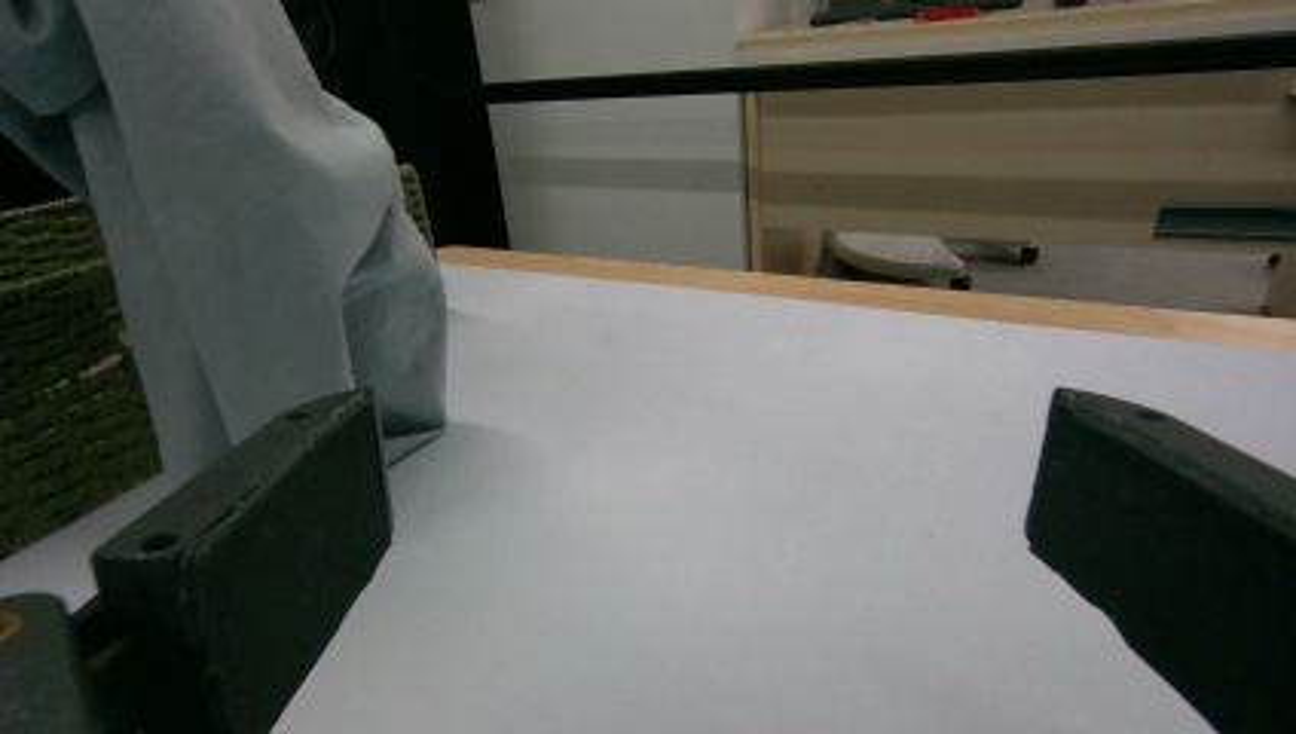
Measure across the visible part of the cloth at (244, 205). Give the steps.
Real span: about 11.9 cm
Edge pixels: (114, 269), (383, 137)
Span in pixels = sqrt((383 - 114)^2 + (269 - 137)^2) = 300 px
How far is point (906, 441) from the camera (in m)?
0.330
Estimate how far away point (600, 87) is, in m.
1.310
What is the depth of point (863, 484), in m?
0.305
